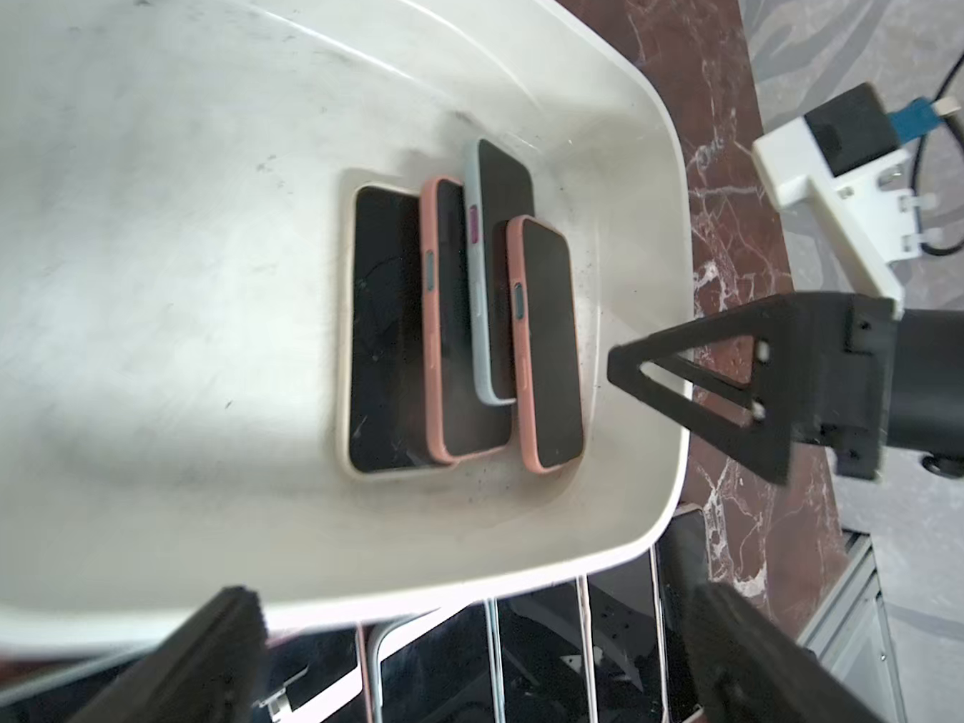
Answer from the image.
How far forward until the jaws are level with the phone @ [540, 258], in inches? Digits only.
9.3
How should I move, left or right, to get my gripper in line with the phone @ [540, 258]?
right
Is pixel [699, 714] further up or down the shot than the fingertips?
down
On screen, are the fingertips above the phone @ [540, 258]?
no
